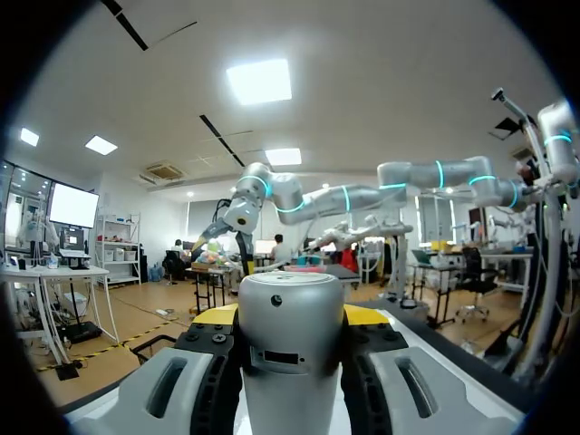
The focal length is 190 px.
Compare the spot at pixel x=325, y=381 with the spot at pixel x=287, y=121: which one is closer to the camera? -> The spot at pixel x=325, y=381
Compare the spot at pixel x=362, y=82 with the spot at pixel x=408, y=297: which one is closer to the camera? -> The spot at pixel x=362, y=82
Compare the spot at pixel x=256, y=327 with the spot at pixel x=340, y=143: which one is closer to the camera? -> The spot at pixel x=256, y=327
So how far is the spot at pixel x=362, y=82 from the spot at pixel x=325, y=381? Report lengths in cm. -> Approx. 229 centimeters
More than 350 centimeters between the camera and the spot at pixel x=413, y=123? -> No
